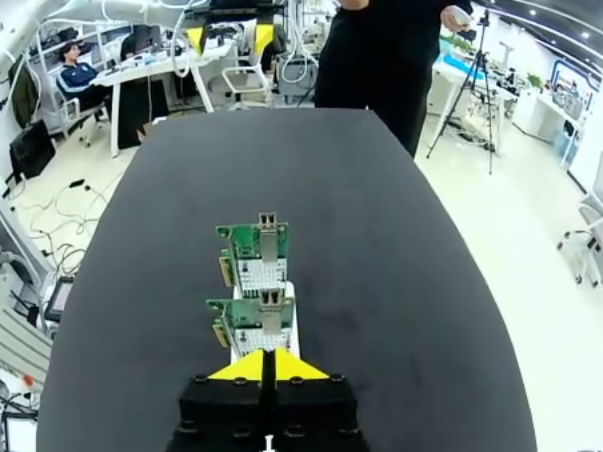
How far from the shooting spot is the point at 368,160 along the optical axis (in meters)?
0.597

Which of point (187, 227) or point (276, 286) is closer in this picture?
point (276, 286)

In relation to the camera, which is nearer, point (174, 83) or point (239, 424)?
point (239, 424)

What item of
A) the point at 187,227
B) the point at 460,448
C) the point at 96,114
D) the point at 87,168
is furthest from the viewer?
the point at 96,114

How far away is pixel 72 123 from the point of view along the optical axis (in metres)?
2.497

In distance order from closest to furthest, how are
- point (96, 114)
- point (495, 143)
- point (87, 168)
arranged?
1. point (87, 168)
2. point (96, 114)
3. point (495, 143)

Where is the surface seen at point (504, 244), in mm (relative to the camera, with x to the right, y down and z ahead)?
(1390, 91, 1555)

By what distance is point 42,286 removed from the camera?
1.054 meters

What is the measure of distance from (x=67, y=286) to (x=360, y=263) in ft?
3.368

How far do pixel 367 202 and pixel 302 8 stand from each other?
3.035m

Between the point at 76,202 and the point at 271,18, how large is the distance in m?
2.155

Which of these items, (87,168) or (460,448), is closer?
(460,448)

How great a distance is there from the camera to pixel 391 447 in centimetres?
22.2

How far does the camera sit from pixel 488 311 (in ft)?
1.117

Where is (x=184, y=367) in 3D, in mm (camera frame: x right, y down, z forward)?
(-137, 166, 283)

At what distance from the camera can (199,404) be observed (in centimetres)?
7.1

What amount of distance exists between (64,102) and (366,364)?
133.66 inches

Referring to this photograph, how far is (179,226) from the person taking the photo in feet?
1.468

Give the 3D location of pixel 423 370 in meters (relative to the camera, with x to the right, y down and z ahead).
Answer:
(0.152, 0.169, 0.286)

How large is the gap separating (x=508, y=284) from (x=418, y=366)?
1.529 metres

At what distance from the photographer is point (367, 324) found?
1.090 ft

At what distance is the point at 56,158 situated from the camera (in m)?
2.153

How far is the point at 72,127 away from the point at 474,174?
15.070 ft
